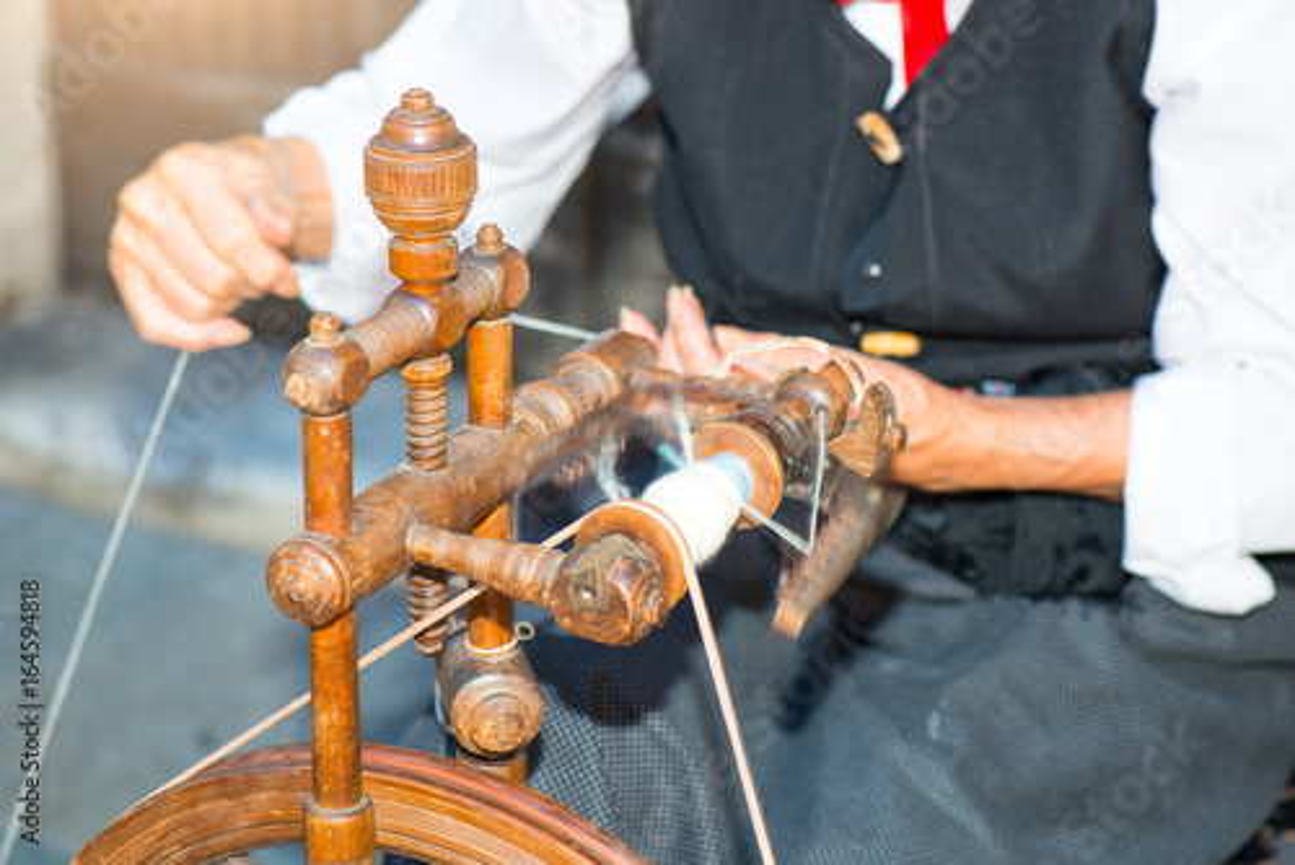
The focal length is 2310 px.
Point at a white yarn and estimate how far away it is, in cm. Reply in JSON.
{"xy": [703, 501], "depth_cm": 108.3}
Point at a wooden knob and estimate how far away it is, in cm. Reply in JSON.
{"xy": [420, 187], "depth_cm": 104.5}
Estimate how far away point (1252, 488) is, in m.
1.417
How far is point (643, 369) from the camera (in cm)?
120.7
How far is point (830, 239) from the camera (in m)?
1.535
